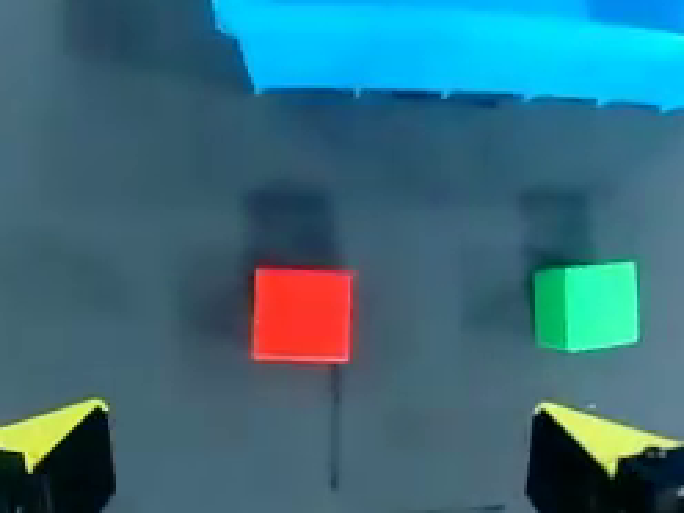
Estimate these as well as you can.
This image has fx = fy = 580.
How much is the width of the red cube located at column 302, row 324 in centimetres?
2.9 cm.

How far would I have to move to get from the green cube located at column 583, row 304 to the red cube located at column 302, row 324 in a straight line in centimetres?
9.5 cm.

